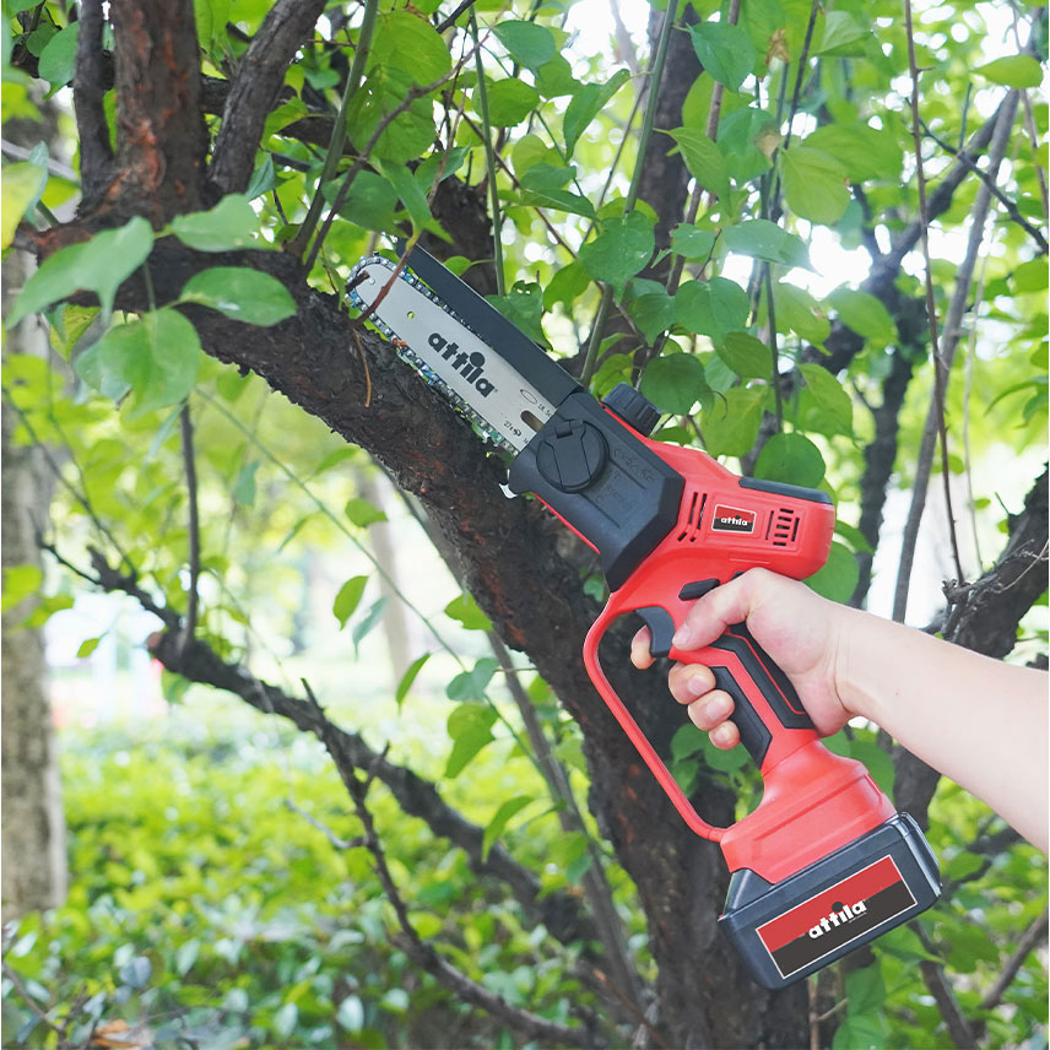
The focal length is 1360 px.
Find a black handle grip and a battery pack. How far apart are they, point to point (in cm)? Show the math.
Black handle grip: at (754, 689), depth ~ 77.5 cm
Battery pack: at (832, 904), depth ~ 73.7 cm
Difference in the image plane ~ 11.7 cm
Depth difference = 77.5 - 73.7 = 3.8 cm
Straight-line distance = sqrt(difference in the image plane**2 + depth difference**2) = sqrt(11.7**2 + 3.8**2) = 12.3 cm
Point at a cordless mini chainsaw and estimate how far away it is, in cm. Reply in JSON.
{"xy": [654, 573], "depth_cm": 77.4}
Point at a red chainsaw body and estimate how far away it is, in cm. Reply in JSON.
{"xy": [794, 748], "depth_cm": 77.1}
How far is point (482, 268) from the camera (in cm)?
93.5
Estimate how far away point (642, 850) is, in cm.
92.5
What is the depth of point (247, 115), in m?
0.64
